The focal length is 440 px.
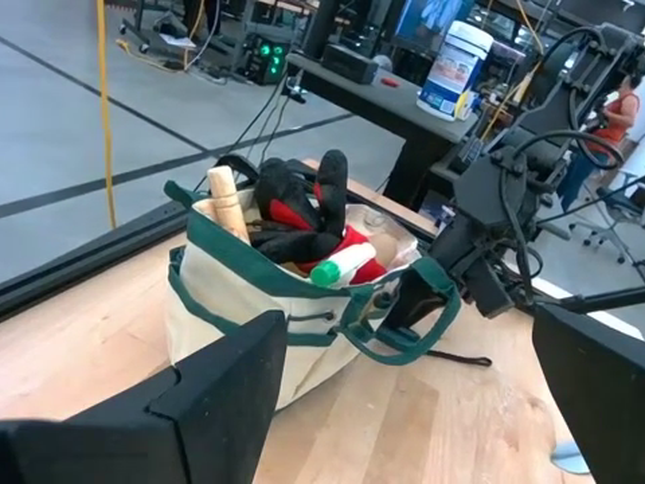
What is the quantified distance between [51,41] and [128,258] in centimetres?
393.0

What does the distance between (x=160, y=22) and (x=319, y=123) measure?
75.97 inches

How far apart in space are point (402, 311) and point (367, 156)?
11.202 feet

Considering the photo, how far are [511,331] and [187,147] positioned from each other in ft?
8.511

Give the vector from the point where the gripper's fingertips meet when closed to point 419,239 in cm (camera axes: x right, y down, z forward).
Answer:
(14.5, -2.4, 62.1)

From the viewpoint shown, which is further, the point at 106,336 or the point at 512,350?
the point at 512,350

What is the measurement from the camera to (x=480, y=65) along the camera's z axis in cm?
99.2

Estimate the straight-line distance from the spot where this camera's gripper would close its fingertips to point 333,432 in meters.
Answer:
0.293

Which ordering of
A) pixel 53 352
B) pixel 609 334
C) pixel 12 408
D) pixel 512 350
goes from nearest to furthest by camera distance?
pixel 609 334 → pixel 12 408 → pixel 53 352 → pixel 512 350

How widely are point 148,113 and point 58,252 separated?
165.9cm

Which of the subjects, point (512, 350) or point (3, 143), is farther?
point (3, 143)

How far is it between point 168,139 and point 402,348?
2714mm

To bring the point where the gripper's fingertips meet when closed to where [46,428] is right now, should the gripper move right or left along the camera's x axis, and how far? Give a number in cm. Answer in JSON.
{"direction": "left", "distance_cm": 4.5}

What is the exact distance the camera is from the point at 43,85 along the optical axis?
2.832 metres

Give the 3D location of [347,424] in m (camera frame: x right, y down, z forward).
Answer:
(0.022, 0.158, 0.375)

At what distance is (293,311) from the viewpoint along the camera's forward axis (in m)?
0.258

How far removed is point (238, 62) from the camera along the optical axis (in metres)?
4.585

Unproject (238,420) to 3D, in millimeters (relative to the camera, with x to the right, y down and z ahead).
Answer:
(-15, 32, 79)

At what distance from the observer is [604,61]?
432 millimetres

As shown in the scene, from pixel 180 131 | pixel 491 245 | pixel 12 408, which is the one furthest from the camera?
pixel 180 131

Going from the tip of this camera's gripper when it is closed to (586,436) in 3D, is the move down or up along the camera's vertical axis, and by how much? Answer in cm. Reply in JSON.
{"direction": "down", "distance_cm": 1.8}

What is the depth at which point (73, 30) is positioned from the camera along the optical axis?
3.952 metres

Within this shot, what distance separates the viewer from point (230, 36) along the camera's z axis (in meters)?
4.601

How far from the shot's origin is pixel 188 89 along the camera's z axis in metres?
3.788

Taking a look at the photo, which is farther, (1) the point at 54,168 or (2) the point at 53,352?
(1) the point at 54,168

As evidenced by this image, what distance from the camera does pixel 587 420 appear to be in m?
0.080

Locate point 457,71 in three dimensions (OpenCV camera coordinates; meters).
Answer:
(0.315, -0.397, 0.988)
